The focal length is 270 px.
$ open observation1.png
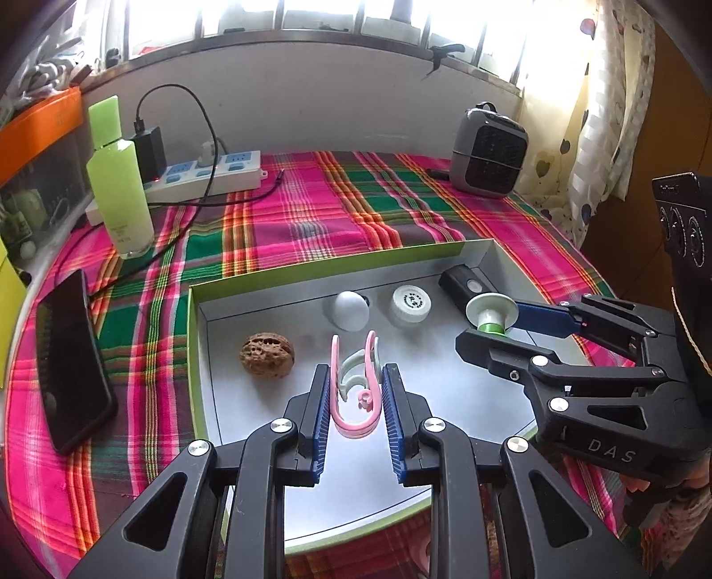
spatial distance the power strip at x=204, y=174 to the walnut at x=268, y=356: 0.26 m
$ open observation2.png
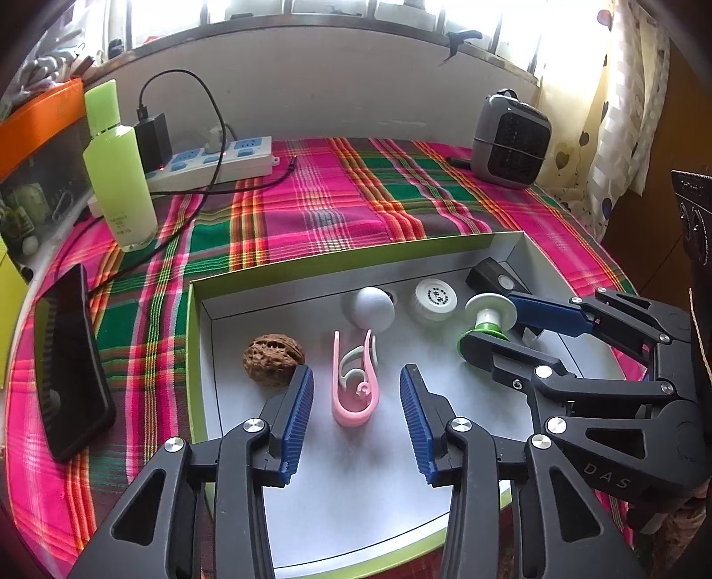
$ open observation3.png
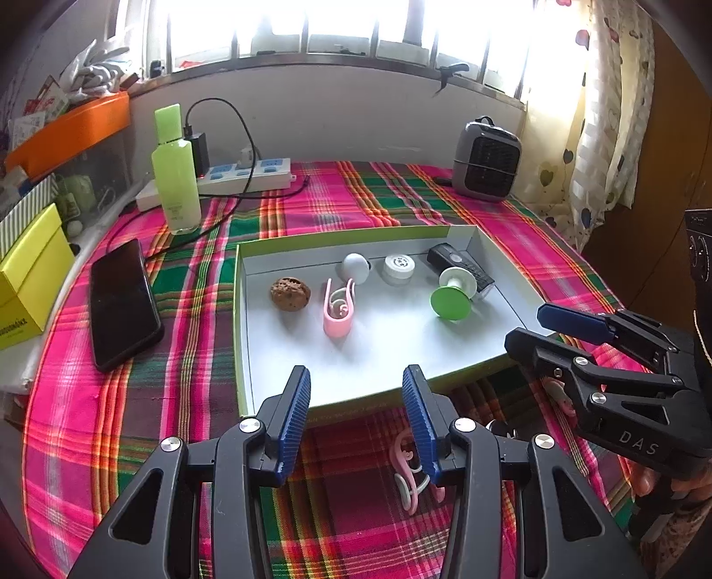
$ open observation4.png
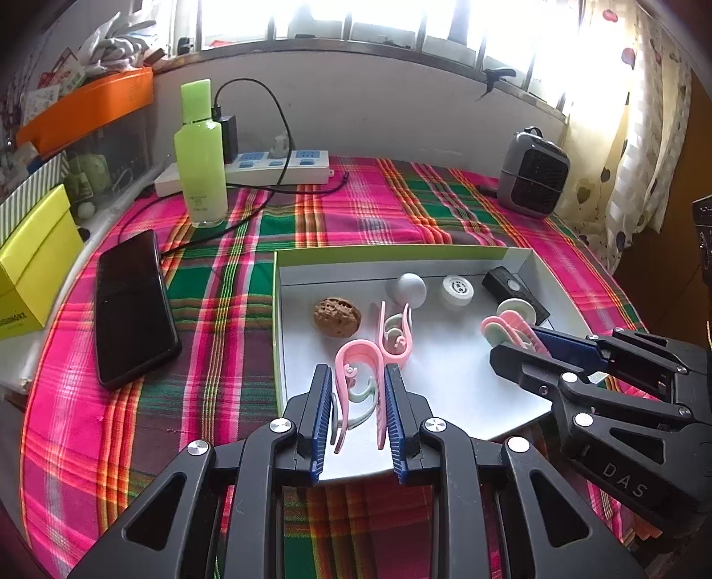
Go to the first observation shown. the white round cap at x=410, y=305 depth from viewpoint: 0.17 m
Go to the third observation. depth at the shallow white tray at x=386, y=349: 0.19 m
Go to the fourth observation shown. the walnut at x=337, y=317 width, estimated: 0.03 m
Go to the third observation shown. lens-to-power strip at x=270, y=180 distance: 0.35 m
